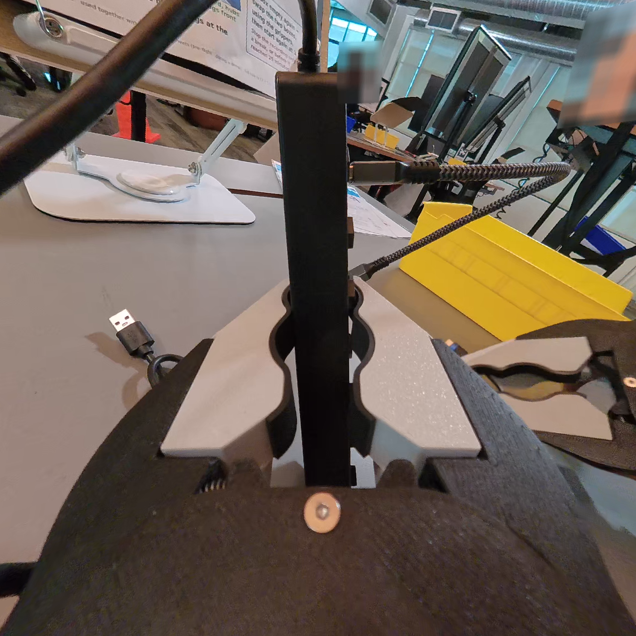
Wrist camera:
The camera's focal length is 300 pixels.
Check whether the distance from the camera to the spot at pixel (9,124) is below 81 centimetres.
Yes.
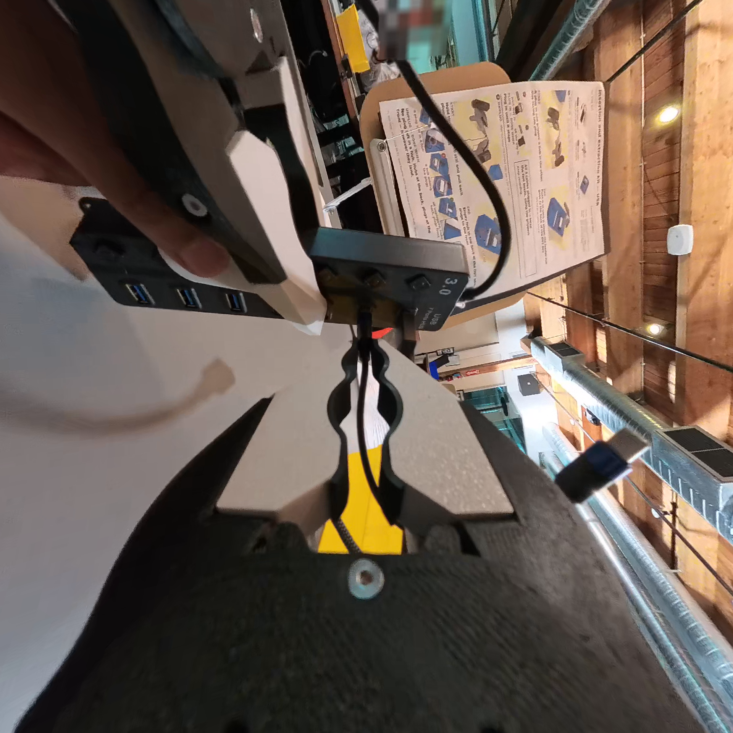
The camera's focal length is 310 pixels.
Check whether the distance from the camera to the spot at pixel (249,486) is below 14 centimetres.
Yes.
